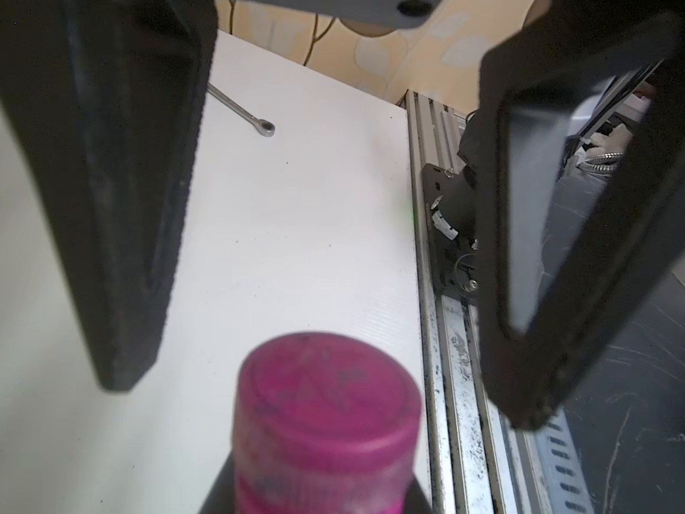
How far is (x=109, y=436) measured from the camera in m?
0.20

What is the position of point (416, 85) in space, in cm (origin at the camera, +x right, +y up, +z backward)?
(12.6, 28.1, -62.8)

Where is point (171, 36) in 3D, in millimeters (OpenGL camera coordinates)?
(-35, 42, -69)

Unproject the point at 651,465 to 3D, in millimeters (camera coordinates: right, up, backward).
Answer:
(258, -163, -335)

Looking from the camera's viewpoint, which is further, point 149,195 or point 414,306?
point 414,306

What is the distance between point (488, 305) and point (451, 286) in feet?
0.93

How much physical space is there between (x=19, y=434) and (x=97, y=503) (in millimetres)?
54

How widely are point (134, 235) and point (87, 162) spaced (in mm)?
16

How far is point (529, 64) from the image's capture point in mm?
81

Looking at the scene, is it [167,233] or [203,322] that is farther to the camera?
[203,322]

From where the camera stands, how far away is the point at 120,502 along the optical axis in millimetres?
185

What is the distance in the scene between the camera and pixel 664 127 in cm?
5.8

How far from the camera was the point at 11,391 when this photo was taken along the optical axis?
0.624 feet

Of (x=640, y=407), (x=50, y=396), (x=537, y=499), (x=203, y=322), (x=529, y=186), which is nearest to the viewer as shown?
(x=529, y=186)

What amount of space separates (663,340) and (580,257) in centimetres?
51.1

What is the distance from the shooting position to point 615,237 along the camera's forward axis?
62 millimetres

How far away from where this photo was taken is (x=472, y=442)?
286mm

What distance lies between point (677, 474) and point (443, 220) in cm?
28.0

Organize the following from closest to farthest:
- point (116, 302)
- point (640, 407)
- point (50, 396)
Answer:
point (116, 302)
point (50, 396)
point (640, 407)

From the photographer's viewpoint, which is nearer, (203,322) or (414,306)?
(203,322)

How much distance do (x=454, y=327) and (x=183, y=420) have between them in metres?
0.24

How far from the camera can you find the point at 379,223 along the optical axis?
1.276 feet

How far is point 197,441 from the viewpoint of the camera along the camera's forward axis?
214mm
